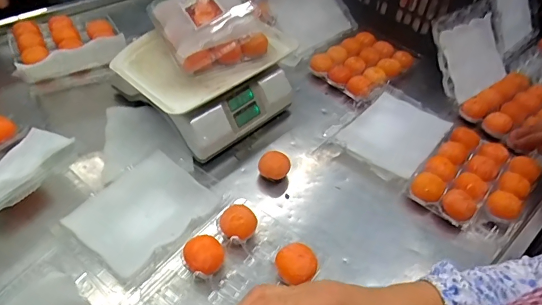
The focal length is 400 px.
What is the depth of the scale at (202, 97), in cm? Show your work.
Edges: (112, 86), (292, 87)
Actual size: about 34.8 cm
Size in pixels = sqrt((292 - 112)^2 + (87 - 86)^2) = 180 px
Distance = focal length * actual size / size in pixels = 400 * 34.8 / 180 = 77.3 cm
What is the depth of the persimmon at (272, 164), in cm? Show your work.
Edges: (257, 165), (291, 165)
Actual size: about 5.7 cm
Size in pixels = 291 - 257 = 34 px
Distance = focal length * actual size / size in pixels = 400 * 5.7 / 34 = 67.1 cm
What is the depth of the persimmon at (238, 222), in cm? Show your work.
Edges: (218, 222), (257, 222)
Actual size: about 5.8 cm
Size in pixels = 257 - 218 = 39 px
Distance = focal length * actual size / size in pixels = 400 * 5.8 / 39 = 59.5 cm
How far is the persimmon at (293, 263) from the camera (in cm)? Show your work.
Edges: (274, 263), (318, 263)
Actual size: about 6.0 cm
Size in pixels = 318 - 274 = 44 px
Distance = focal length * actual size / size in pixels = 400 * 6.0 / 44 = 54.5 cm
